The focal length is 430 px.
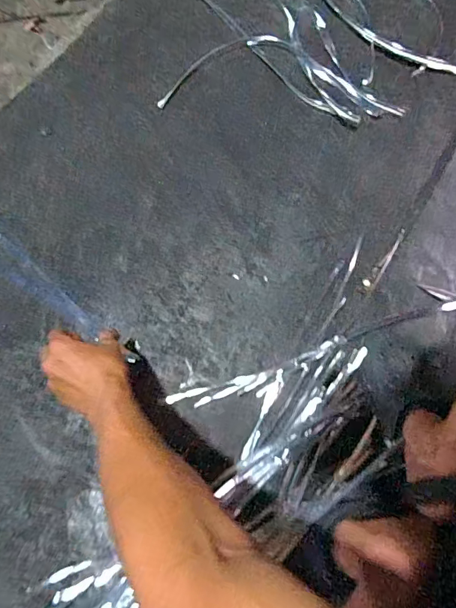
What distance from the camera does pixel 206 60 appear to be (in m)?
0.73

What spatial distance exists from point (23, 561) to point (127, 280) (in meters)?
0.39

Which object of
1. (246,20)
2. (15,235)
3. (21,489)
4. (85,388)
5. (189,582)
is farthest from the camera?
(246,20)

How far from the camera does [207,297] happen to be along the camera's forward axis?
0.66 m

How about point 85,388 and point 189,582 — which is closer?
point 189,582

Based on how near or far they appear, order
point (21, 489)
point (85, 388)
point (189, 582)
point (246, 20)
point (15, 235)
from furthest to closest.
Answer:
point (246, 20) → point (15, 235) → point (21, 489) → point (85, 388) → point (189, 582)

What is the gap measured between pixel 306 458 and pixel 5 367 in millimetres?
444

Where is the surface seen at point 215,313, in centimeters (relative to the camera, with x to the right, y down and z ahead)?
(-1.7, 1.4, 65.1)

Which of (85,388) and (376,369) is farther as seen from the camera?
(376,369)

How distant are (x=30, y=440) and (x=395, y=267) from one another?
592 millimetres

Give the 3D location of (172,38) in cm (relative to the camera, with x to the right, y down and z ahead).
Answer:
(-9.8, -48.1, 76.7)

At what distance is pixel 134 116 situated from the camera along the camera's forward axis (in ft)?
2.41

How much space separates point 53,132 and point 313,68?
0.45 m

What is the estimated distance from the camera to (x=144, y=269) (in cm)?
66.8

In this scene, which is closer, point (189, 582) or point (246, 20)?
point (189, 582)

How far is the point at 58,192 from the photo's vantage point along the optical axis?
698 mm

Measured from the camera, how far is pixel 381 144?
2.271 ft

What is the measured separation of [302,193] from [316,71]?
225 mm

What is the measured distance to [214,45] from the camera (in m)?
0.75

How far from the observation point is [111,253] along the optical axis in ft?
2.22

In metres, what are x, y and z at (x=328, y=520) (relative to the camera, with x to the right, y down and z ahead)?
(0.125, 0.265, 0.522)

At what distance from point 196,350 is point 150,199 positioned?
25.8 centimetres

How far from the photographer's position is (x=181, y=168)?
70.7 centimetres
